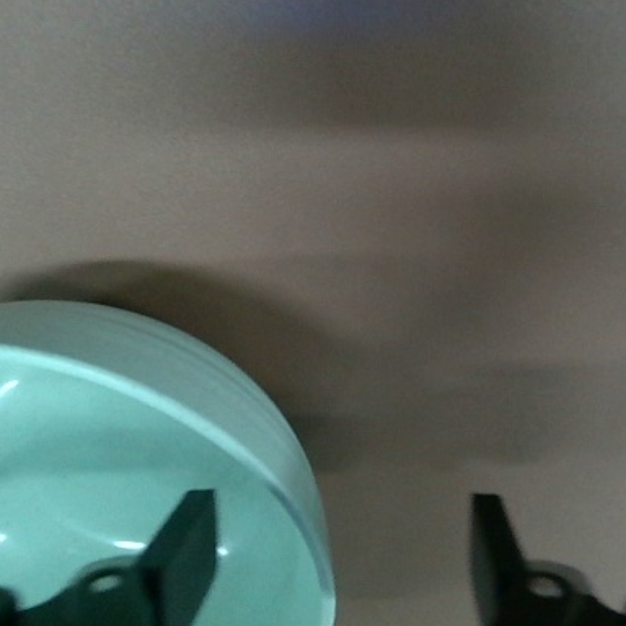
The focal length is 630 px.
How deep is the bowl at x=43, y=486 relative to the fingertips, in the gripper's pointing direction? 26 mm
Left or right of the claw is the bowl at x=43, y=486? left
